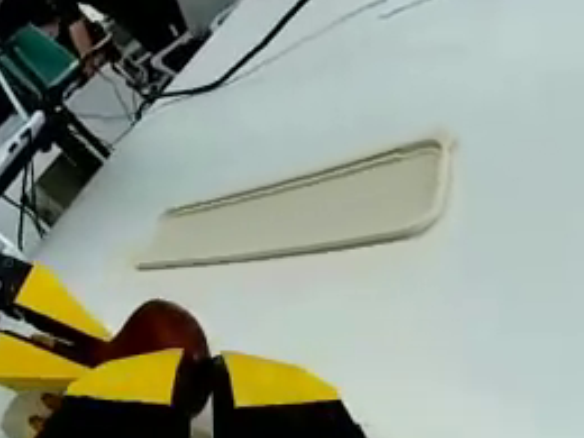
z offset pixel [70, 81] from pixel [385, 405] ... 146.9 centimeters
distance camera to pixel [223, 84] ... 53.4 centimeters
lens-to-pixel [367, 407] distance ... 15.7 centimeters
pixel [466, 304] depth ... 16.1 centimeters
pixel [427, 286] distance to camera ... 17.7 centimeters
